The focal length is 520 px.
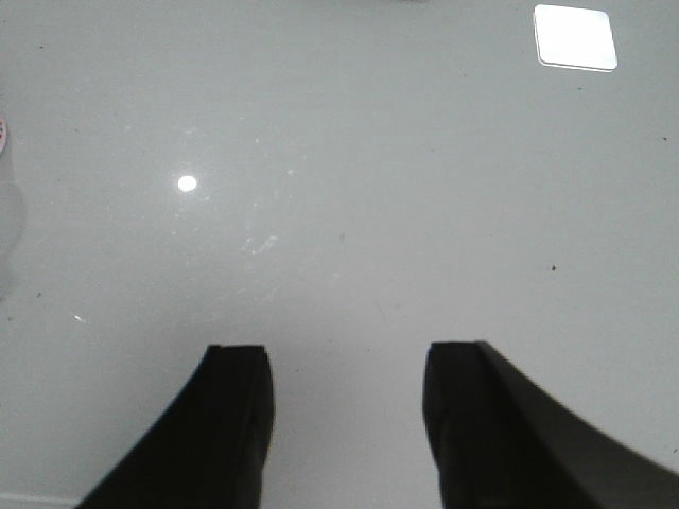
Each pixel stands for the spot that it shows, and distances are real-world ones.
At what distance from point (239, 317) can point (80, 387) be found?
0.10 m

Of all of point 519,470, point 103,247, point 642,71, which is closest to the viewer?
point 519,470

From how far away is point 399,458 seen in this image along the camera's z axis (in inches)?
12.13

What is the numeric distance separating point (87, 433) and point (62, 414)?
0.02 metres

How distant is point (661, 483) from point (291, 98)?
0.39 meters

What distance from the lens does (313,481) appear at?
30.0 centimetres

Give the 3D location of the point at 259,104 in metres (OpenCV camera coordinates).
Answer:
(-0.061, -0.109, 0.414)

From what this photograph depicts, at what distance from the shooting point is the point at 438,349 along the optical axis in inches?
4.33

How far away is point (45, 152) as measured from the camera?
38.2 cm

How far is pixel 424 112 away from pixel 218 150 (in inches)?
6.54

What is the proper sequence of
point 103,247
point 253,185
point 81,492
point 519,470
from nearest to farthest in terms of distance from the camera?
point 519,470
point 81,492
point 103,247
point 253,185

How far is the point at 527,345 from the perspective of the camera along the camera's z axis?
343 millimetres

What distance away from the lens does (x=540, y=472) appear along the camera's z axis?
3.01 inches

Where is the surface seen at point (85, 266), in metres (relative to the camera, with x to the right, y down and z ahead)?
(-0.165, 0.016, 0.346)

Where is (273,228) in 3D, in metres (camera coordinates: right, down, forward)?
(-0.044, -0.010, 0.367)

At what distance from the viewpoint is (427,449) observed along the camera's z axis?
31.0 cm

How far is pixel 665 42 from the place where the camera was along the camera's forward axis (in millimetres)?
473

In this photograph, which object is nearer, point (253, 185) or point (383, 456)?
point (383, 456)

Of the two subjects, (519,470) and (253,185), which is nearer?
(519,470)

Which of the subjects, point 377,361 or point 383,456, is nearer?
point 383,456

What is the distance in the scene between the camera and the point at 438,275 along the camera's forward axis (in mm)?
360

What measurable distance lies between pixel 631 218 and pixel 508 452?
1.194 ft

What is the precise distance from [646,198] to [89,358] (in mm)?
406
